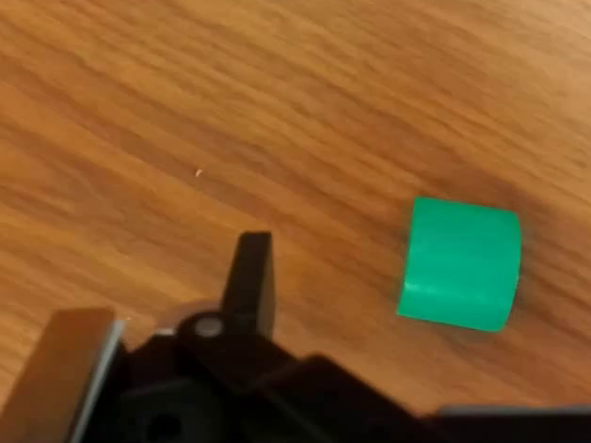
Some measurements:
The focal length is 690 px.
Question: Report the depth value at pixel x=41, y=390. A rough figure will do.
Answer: 4 in

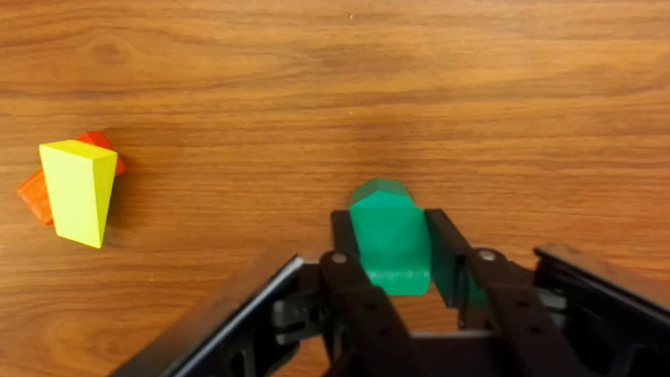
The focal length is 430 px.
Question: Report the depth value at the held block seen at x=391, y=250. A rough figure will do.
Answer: 6 in

